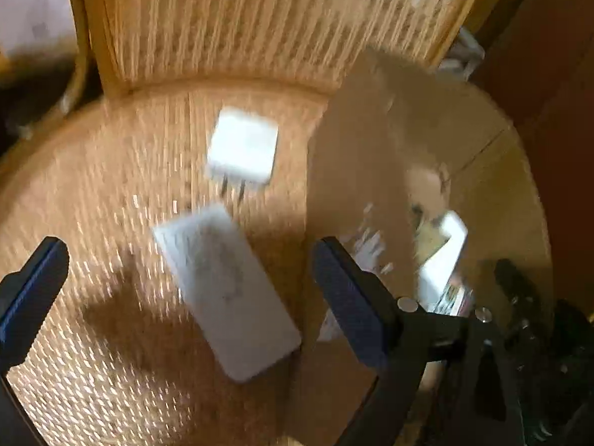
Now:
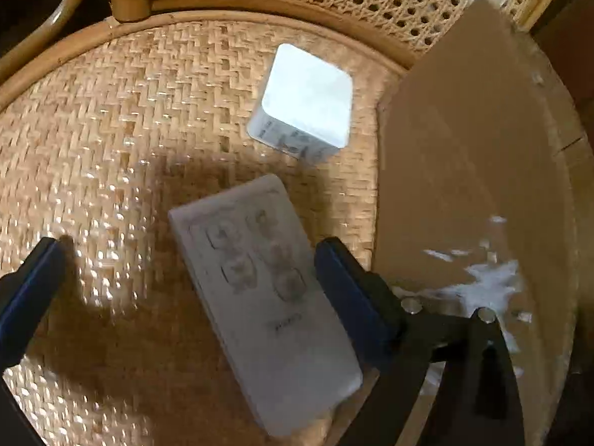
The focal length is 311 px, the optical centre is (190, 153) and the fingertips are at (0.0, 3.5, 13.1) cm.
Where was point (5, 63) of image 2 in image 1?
[31, 134]
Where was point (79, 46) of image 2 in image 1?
[83, 120]
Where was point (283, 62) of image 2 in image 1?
[224, 123]
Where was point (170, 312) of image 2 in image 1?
[158, 297]
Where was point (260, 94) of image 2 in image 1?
[209, 148]
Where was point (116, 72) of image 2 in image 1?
[111, 140]
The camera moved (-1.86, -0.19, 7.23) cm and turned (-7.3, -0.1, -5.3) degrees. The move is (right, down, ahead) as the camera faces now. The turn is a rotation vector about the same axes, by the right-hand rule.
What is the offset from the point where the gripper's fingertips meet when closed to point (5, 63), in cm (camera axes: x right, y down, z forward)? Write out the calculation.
Match in image 1: (31, 134)
Lens distortion: too large to triangulate
Depth: about 15.0 cm
Right of the camera: about -10.6 cm
Down from the camera: about -5.2 cm
From the fingertips = (right, down, depth) - fingertips = (-10.6, -5.2, 15.0) - (0.0, 3.5, 13.1) = (-10.6, -8.7, 1.9) cm
Between the fingers? no
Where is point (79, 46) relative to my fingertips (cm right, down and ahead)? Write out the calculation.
Match in image 1: (83, 120)
Lens distortion: too large to triangulate
Depth: about 17.0 cm
Right of the camera: about -6.7 cm
Down from the camera: about -6.4 cm
From the fingertips = (right, down, depth) - fingertips = (-6.7, -6.4, 17.0) - (0.0, 3.5, 13.1) = (-6.7, -9.9, 3.9) cm
Between the fingers? no
